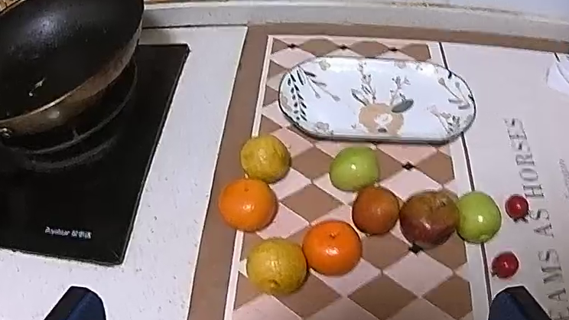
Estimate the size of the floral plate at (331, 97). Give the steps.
True size ≈ 27.8 cm
Edges: (279, 94), (474, 104)
Size in the image = √((474 − 279)² + (104 − 94)²) = 195 px
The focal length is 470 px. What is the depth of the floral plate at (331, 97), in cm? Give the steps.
Depth = focal length × true size ÷ size in the image = 470 × 27.8 ÷ 195 = 67.0 cm
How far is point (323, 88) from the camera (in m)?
0.676
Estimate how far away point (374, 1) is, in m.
0.756
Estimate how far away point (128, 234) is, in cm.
53.4
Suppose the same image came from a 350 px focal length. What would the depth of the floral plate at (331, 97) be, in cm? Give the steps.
Depth = focal length × true size ÷ size in the image = 350 × 27.8 ÷ 195 = 49.9 cm
